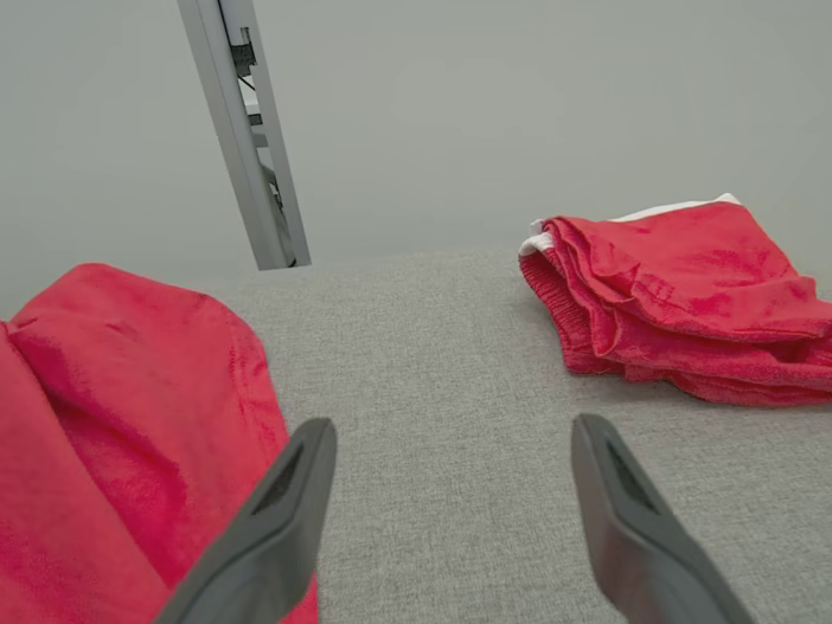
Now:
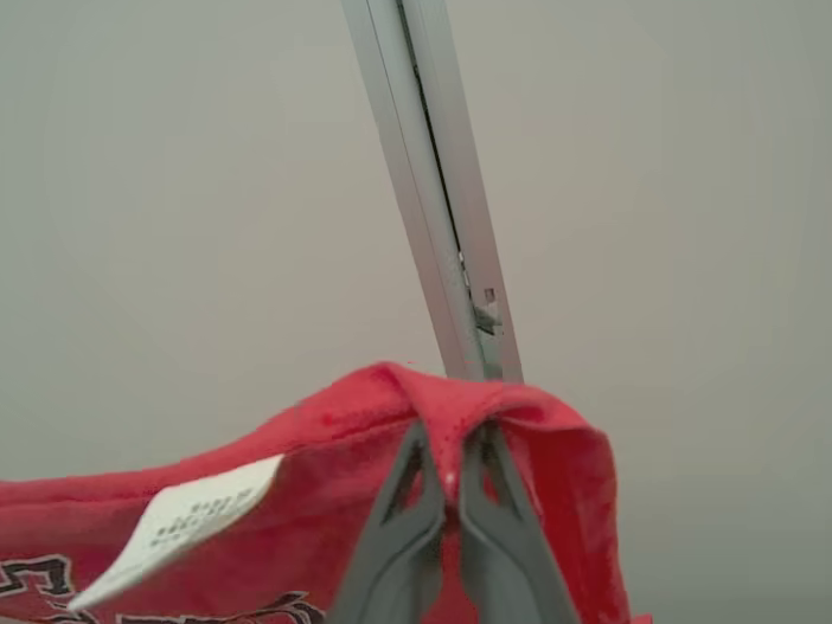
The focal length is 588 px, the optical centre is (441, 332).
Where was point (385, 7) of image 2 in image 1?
out of view
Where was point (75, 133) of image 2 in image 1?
out of view
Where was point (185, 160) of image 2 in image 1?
out of view
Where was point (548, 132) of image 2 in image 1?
out of view
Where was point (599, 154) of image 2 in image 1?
out of view
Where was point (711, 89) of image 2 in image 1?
out of view
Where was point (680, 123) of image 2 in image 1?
out of view
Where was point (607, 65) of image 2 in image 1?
out of view
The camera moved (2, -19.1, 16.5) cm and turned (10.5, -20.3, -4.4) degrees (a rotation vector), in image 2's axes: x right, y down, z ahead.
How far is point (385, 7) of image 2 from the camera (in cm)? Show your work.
In image 1: out of view, so can't triangulate
Depth by eye ≈ 43.9 cm
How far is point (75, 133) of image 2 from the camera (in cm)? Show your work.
In image 1: out of view, so can't triangulate
Depth by eye ≈ 52.6 cm
